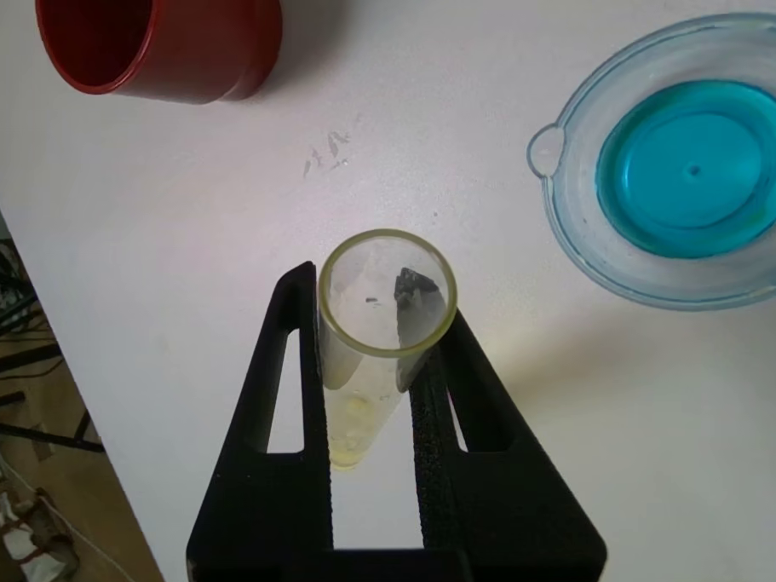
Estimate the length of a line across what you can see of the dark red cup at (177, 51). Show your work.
Actual span: about 11.0 cm
Opposite edges: (47, 51), (278, 51)
Span in pixels = 278 - 47 = 231 px
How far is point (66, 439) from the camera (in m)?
1.41
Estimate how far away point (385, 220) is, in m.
0.28
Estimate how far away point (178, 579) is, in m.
0.42
